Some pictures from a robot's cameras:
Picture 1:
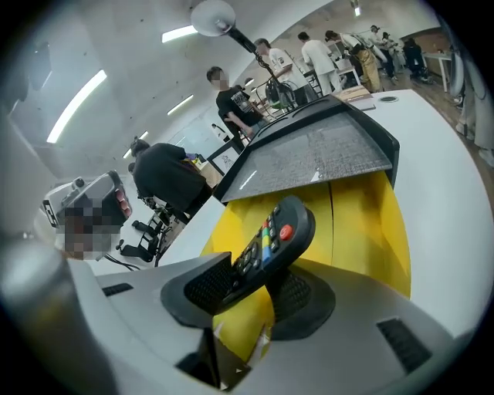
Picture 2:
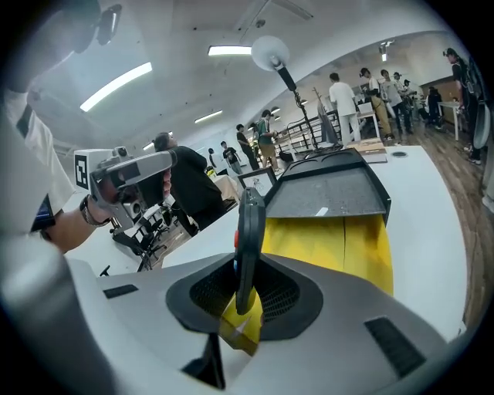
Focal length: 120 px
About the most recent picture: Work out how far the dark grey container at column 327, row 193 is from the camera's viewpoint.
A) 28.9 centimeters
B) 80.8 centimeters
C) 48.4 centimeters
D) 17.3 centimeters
D
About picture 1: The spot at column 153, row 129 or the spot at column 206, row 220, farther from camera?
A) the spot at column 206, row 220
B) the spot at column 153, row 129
B
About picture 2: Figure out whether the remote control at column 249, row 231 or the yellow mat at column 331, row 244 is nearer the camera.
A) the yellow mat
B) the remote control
B
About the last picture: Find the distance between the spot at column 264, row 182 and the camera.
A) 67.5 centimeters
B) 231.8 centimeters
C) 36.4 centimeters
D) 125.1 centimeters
C
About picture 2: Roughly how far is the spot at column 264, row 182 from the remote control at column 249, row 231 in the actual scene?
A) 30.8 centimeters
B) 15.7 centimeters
A
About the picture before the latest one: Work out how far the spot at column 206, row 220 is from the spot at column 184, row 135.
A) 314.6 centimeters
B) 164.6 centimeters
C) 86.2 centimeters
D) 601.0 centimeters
D
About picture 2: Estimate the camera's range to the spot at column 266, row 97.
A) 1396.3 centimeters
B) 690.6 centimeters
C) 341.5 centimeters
C
